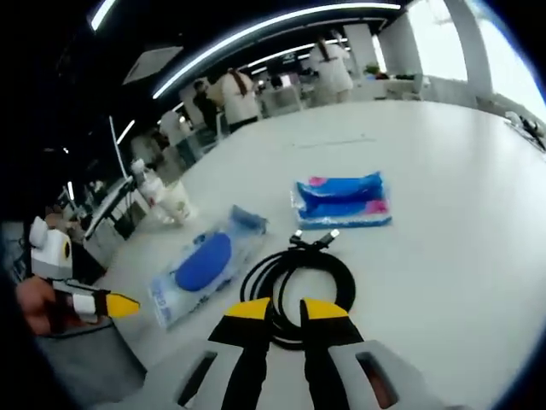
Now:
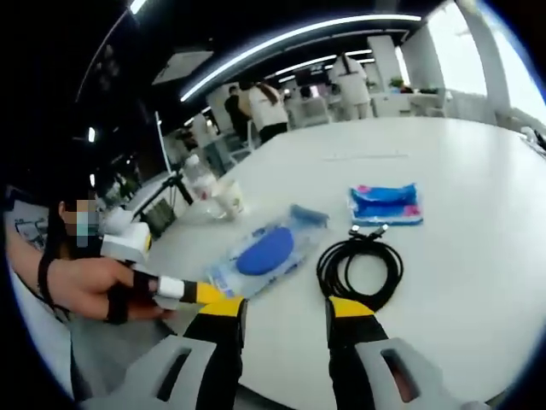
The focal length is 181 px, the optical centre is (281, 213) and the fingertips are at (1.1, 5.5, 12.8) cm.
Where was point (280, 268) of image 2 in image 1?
[213, 283]
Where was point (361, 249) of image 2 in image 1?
[304, 262]
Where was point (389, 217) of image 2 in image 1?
[345, 217]
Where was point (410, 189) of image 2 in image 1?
[374, 178]
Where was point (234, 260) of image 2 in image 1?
[173, 273]
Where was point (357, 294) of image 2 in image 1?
[288, 321]
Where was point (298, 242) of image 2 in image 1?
[234, 251]
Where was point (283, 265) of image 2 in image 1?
[217, 280]
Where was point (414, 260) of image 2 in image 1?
[375, 268]
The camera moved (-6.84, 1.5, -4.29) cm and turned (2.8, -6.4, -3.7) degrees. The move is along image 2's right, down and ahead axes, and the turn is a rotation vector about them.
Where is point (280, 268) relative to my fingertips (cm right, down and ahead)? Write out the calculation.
Match in image 1: (213, 283)
Lens distortion: too large to triangulate
Estimated depth ≈ 25.4 cm
Right of the camera ≈ -0.1 cm
Down from the camera ≈ 8.0 cm
Offset = (right, down, depth) - fingertips = (-0.1, 8.0, 25.4) - (1.1, 5.5, 12.8) = (-1.2, 2.5, 12.6) cm
Between the fingers? no
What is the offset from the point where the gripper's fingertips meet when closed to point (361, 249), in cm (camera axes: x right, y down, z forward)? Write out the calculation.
Match in image 1: (304, 262)
Lens distortion: too large to triangulate
Estimated depth ≈ 23.0 cm
Right of the camera ≈ 11.1 cm
Down from the camera ≈ 5.1 cm
Offset = (right, down, depth) - fingertips = (11.1, 5.1, 23.0) - (1.1, 5.5, 12.8) = (10.0, -0.4, 10.2) cm
Between the fingers? no
